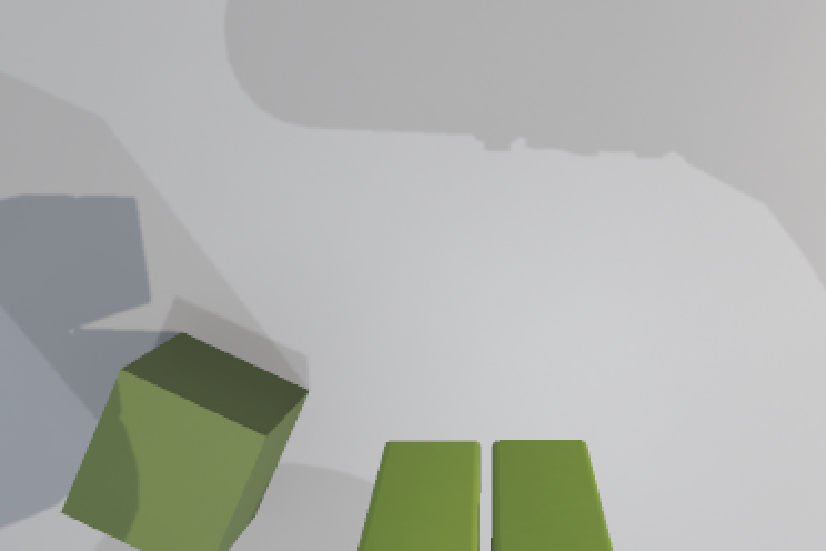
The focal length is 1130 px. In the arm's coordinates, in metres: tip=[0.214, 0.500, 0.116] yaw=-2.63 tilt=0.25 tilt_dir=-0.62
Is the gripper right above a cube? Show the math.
Cube: at (185, 452)
Spot straight below the gripper: (553, 279)
Error right in the picture ≈ -0.065 m
Error up in the picture ≈ -0.028 m
Picture right, in the arm's axes = (cos(yaw), sin(yaw)) = (cos(-2.63), sin(-2.63)) = (-0.872, -0.490)
Picture up, in the arm's axes = (-sin(yaw), cos(yaw)) = (0.490, -0.872)
Move = error right × picture right + error up × picture up = -0.065 × (-0.872, -0.490) + (-0.028) × (0.490, -0.872) = (0.043, 0.056) m
Target = tip + move = (0.214, 0.500) + (0.043, 0.056) = (0.257, 0.556) m
Distance to move = √(0.043² + 0.056²) = 0.071 m
Lined up (within 0.02 m)? 0.071 ≥ 0.02, so no
